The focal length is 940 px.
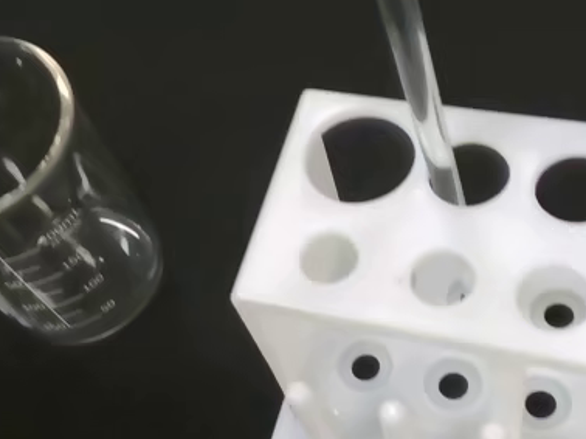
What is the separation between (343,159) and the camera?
277 mm

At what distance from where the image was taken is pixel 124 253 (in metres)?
0.331

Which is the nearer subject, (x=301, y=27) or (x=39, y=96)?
(x=39, y=96)

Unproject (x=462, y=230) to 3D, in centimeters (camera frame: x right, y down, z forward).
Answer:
(4.5, 0.3, 24.9)

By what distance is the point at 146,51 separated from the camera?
1.364 feet

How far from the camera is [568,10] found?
38.7 centimetres

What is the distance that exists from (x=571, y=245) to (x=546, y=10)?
0.583ft

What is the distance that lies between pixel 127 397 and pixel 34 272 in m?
0.062

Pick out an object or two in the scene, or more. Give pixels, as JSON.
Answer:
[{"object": "beaker", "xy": [5, 190]}]

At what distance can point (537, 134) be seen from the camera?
0.260 m

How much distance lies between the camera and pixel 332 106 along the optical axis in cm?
27.7

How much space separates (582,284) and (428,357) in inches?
3.49

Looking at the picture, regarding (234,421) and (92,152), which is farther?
(234,421)

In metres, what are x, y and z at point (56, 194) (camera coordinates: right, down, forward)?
(-0.070, -0.007, 0.283)

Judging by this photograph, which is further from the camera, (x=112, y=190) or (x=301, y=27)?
(x=301, y=27)

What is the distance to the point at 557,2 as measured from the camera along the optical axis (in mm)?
390

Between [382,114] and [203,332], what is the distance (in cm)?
11.6

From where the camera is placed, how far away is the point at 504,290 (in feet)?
0.779
